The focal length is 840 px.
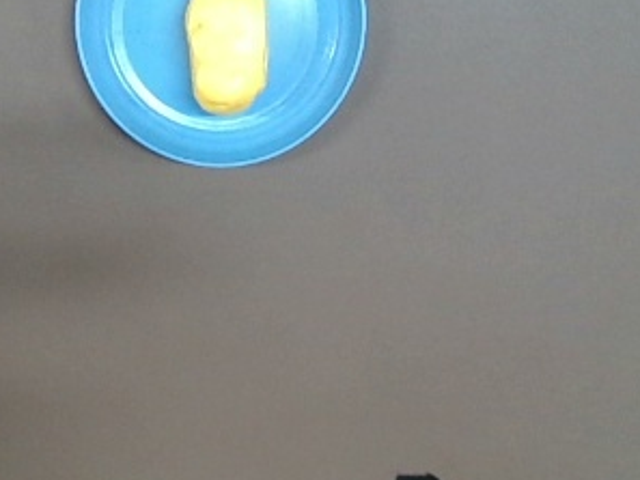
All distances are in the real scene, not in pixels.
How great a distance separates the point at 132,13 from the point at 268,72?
4.06 inches

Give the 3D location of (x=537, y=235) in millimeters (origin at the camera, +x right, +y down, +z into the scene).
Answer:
(159, -4, 646)

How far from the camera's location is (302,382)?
0.658m

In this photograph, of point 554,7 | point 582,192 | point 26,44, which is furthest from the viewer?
point 582,192

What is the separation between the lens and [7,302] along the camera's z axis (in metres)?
0.612

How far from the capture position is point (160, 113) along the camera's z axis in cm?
57.8

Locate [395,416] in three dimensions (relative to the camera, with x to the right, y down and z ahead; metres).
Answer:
(0.057, 0.137, 0.675)

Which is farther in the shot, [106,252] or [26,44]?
[106,252]

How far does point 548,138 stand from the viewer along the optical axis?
0.627m

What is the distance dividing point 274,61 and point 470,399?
0.305 metres

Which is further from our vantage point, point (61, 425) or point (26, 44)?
point (61, 425)

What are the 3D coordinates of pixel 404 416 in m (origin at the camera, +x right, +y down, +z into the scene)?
(0.063, 0.137, 0.676)

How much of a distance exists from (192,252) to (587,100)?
12.03 inches

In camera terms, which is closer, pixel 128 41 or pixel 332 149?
pixel 128 41

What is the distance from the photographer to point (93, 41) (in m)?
0.552

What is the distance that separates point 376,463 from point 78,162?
333 mm

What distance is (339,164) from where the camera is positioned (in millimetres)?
613

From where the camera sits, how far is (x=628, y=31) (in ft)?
2.006

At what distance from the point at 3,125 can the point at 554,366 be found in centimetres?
45.6

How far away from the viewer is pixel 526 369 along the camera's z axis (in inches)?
26.62

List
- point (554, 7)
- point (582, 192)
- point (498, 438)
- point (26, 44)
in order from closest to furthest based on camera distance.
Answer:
point (26, 44), point (554, 7), point (582, 192), point (498, 438)

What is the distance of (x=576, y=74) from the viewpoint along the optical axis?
0.616 m

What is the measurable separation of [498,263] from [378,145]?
5.12 inches
